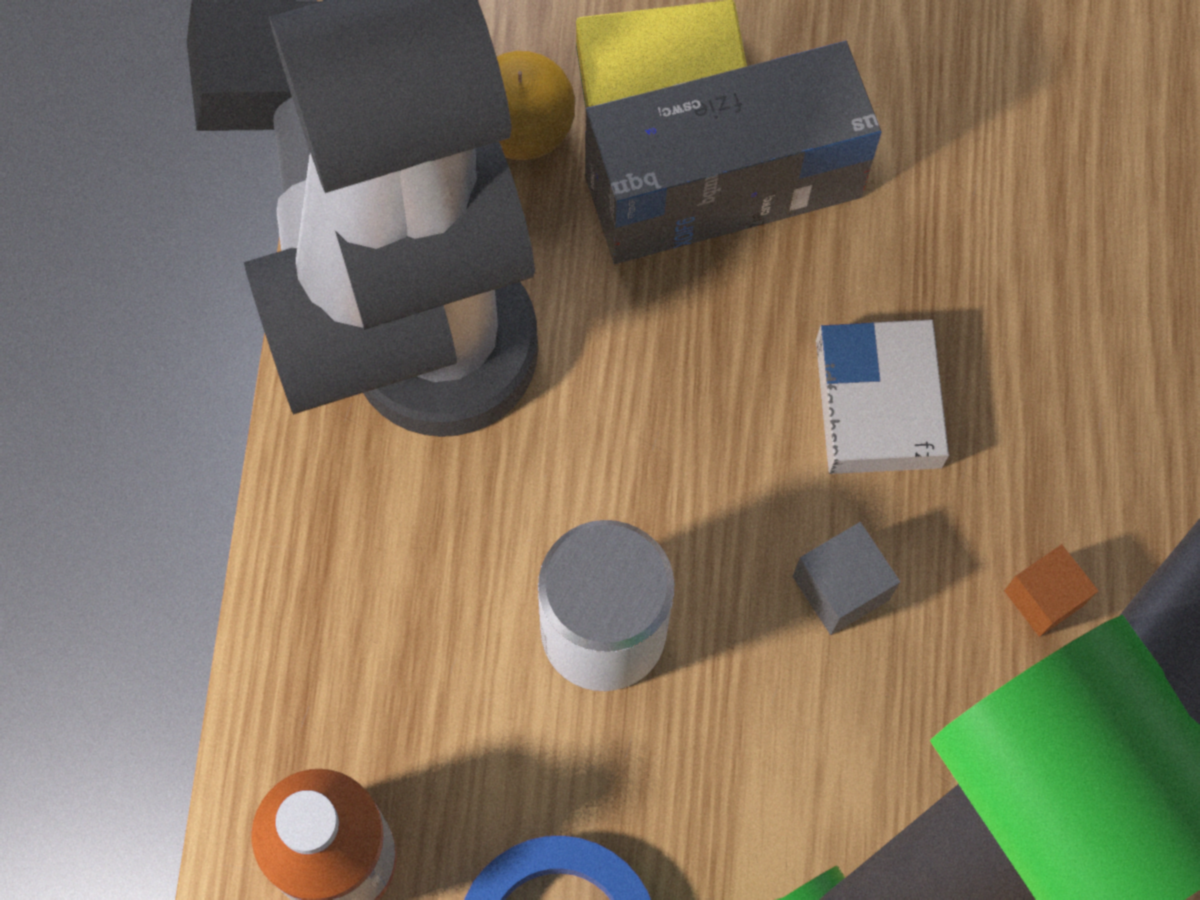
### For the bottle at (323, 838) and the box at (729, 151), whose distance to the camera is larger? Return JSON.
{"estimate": "box"}

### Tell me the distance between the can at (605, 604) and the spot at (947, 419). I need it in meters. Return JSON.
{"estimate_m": 0.28}

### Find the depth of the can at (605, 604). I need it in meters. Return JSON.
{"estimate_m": 1.09}

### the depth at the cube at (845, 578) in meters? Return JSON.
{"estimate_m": 1.17}

